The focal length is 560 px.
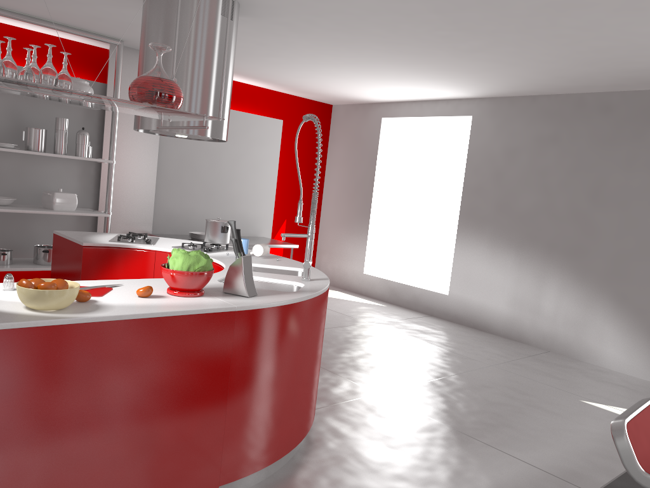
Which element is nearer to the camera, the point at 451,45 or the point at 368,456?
the point at 368,456

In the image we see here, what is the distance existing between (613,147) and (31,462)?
5319 mm

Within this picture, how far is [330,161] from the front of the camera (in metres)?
8.22

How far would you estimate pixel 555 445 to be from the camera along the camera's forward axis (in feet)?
11.3

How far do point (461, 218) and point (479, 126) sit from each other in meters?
1.06

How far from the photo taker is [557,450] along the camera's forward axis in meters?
3.38

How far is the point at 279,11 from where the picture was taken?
13.1 ft

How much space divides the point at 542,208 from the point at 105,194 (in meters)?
4.53

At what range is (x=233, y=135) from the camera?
6814 mm

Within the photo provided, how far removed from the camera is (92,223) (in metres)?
5.85

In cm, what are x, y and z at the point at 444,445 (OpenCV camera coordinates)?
(69, 117, 326)

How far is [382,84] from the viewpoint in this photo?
6.26 m

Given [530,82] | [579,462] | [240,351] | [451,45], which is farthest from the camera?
[530,82]

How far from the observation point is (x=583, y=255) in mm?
5511

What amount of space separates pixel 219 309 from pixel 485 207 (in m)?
4.67

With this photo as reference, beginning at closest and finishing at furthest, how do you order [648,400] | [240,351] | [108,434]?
[648,400] < [108,434] < [240,351]

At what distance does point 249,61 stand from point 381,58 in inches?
59.9

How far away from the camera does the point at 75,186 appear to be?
5.68 m

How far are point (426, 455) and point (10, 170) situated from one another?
178 inches

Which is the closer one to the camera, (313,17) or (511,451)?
(511,451)

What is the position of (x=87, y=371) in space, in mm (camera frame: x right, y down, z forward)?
(-820, 439, 1943)

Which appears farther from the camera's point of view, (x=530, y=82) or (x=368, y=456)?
(x=530, y=82)

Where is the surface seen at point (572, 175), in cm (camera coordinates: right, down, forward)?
(246, -68, 561)
